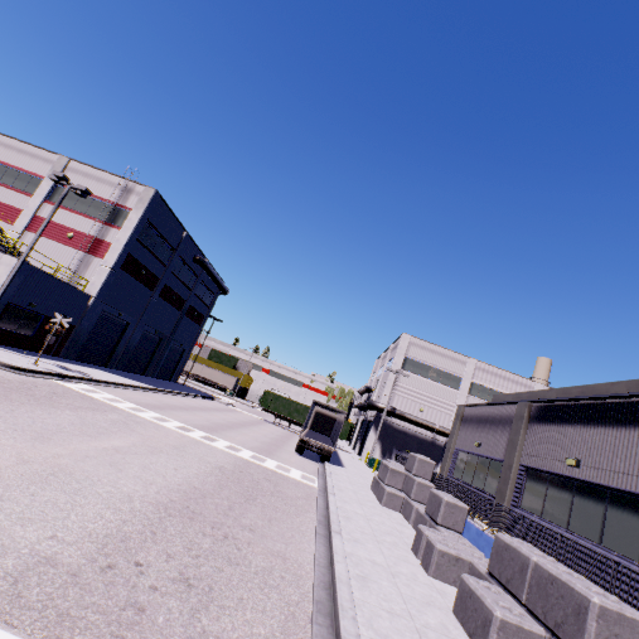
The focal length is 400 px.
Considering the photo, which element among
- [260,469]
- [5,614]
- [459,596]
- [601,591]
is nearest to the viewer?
[5,614]

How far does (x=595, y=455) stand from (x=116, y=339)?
122 feet

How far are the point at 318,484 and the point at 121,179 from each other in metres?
29.2

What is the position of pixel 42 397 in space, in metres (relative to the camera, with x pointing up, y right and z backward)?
(-3.01, -10.79, -16.35)

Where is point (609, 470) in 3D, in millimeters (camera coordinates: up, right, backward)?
(-4174, 8046, -11115)

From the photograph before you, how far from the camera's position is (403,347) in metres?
46.6

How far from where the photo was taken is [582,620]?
6.87m

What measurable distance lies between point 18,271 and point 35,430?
1511 cm

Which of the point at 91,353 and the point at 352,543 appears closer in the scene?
the point at 352,543

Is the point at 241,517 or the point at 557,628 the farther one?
the point at 241,517

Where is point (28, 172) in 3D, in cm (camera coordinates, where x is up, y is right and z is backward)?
(1239, -2428, -3404)

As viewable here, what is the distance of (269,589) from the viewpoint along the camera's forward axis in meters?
7.75

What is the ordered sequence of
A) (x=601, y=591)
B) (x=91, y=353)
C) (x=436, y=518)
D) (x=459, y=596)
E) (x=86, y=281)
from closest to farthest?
(x=601, y=591) < (x=459, y=596) < (x=436, y=518) < (x=86, y=281) < (x=91, y=353)

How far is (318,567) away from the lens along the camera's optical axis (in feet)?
31.2

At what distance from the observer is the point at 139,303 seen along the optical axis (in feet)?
125

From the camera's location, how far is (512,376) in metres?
46.0

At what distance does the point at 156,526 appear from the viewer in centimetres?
861

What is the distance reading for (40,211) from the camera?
109 feet

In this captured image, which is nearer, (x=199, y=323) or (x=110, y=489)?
(x=110, y=489)

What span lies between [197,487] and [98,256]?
2621 centimetres

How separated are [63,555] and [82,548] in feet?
1.27

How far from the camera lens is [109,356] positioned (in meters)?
37.4

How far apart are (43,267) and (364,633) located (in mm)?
34916
